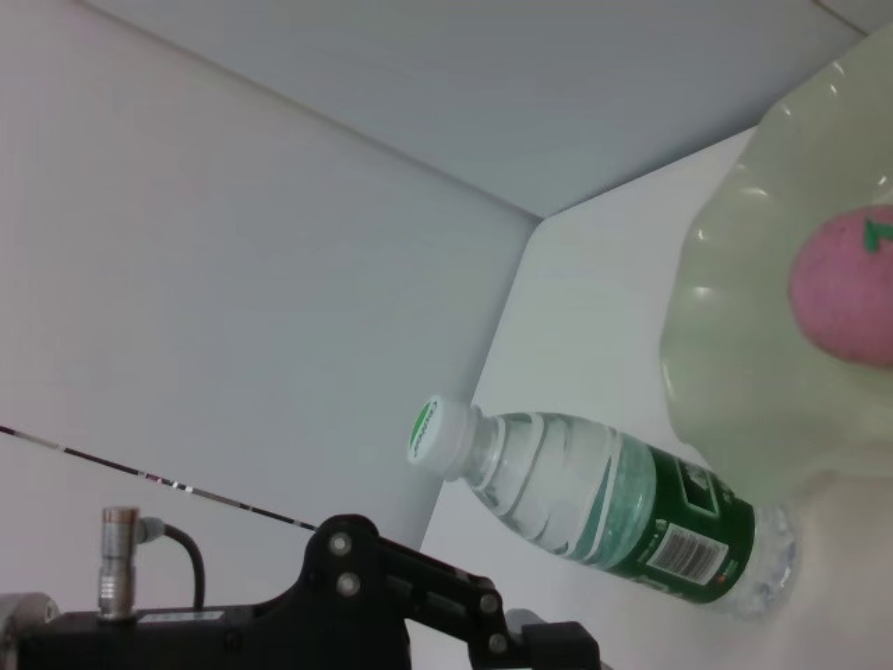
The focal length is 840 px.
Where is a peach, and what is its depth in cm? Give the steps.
Location: (843, 286)
Opposite edges: (840, 215), (840, 358)
Apparent size = 358 - 215 = 143 px
Actual size ≈ 5.9 cm
Distance from the camera = focal length × actual size / apparent size = 840 × 5.9 / 143 = 34.7 cm
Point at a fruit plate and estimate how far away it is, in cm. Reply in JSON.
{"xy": [740, 349], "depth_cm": 42.5}
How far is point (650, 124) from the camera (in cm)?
60.6
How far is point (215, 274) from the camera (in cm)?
75.2
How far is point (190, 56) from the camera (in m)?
0.740
